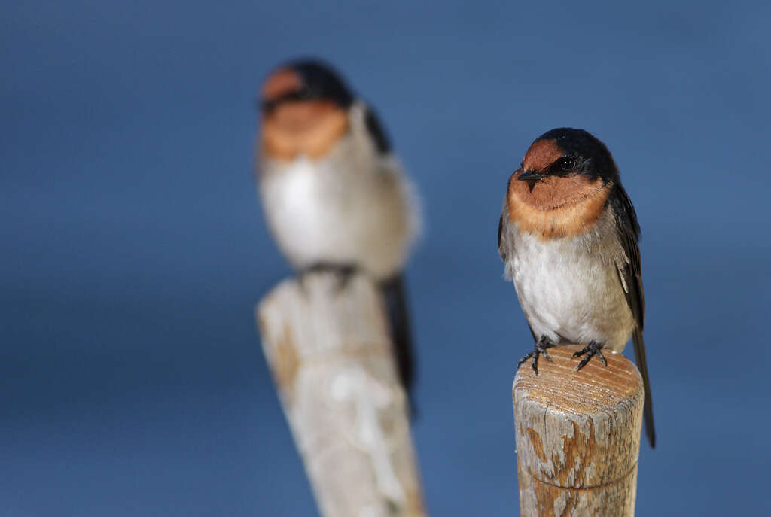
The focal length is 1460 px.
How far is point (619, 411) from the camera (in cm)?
29.2
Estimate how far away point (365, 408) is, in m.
0.417
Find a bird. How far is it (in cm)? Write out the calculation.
Pixel: (335, 190)
Opposite edges: (283, 64), (412, 409)
Size in pixels = √((412 − 283)² + (409 − 64)²) = 368 px
Actual size ≈ 11.8 cm
Depth = focal length × actual size ÷ size in pixels = 1460 × 11.8 ÷ 368 = 46.8 cm
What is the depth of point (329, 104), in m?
0.446
